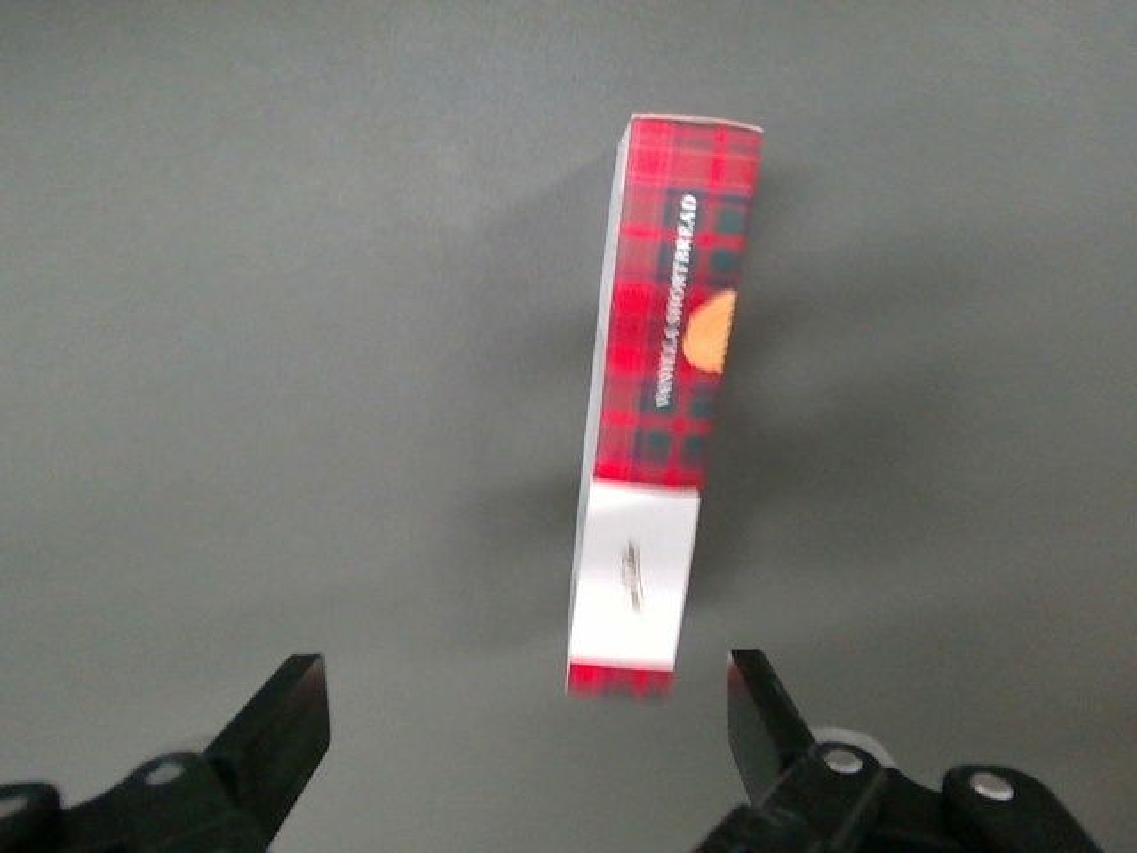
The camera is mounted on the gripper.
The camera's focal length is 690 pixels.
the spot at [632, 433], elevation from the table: 10 cm
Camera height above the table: 32 cm
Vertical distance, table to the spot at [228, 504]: 0 cm
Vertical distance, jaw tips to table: 18 cm
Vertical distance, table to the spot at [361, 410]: 0 cm
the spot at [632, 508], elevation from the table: 10 cm
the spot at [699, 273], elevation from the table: 10 cm
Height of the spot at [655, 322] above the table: 10 cm
